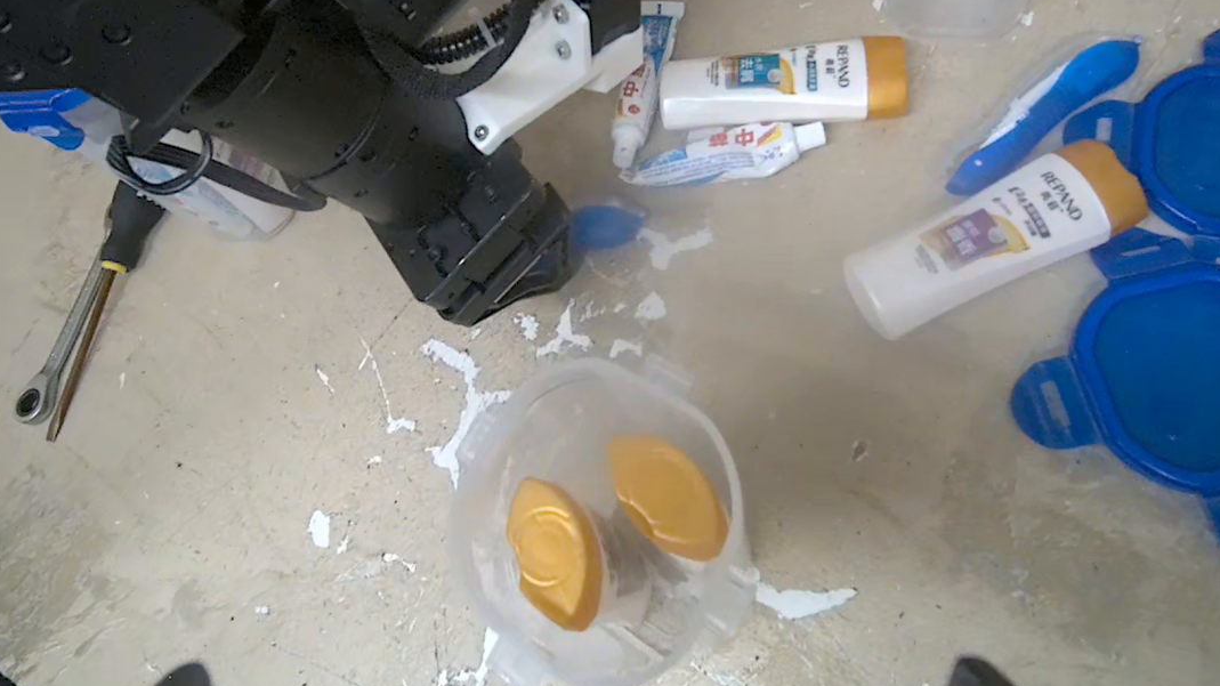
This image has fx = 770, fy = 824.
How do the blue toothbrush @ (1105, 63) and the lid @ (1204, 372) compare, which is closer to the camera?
Of the blue toothbrush @ (1105, 63) and the lid @ (1204, 372), the shallower in depth is the lid.
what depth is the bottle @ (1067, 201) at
Along the camera's viewing axis, the bottle @ (1067, 201) is 32.1 cm out.
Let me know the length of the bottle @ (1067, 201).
From one end to the other, the bottle @ (1067, 201) is roughly 12.3 cm.
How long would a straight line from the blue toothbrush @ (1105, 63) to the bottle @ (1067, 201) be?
Going straight from the blue toothbrush @ (1105, 63) to the bottle @ (1067, 201) covers 7.7 cm.
